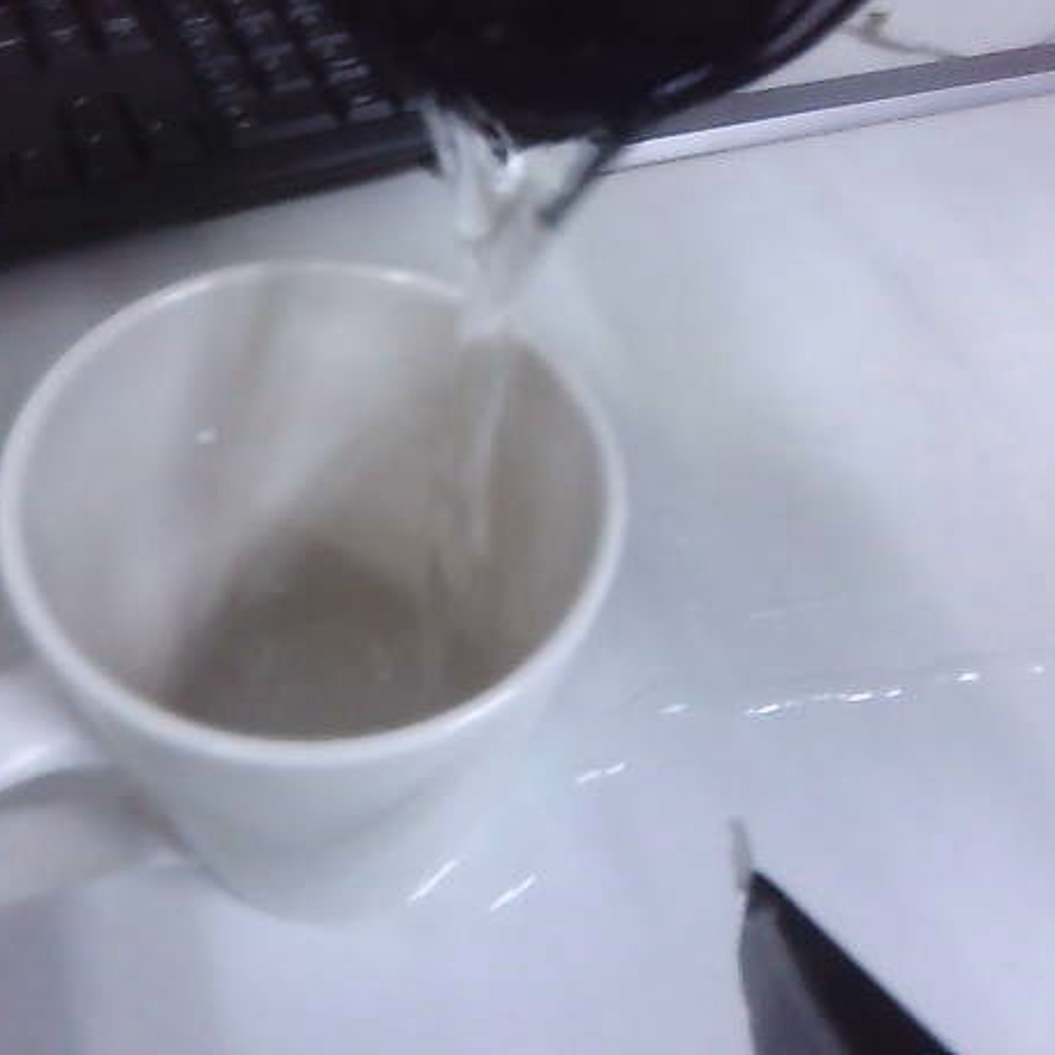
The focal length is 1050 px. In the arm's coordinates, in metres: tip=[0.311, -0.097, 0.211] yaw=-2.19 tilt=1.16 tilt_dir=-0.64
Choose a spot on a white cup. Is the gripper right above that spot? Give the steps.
White cup: pixel (244, 429)
Where the gripper would land: below the picture
Gap right in the picture ≈ -0.023 m
Gap up in the picture ≈ 0.095 m
Picture right, in the arm's axes = (cos(yaw), sin(yaw)) = (cos(-2.19), sin(-2.19)) = (-0.580, -0.814)
Picture up, in the arm's axes = (-sin(yaw), cos(yaw)) = (0.814, -0.580)
Move = gap right × picture right + gap up × picture up = -0.023 × (-0.580, -0.814) + 0.095 × (0.814, -0.580) = (0.091, -0.036) m
Goal = tip + move = (0.311, -0.097) + (0.091, -0.036) = (0.402, -0.133) m
Length of the move = √(0.091² + (-0.036)²) = 0.098 m
Lined up (within 0.02 m)? 0.098 ≥ 0.02, so no
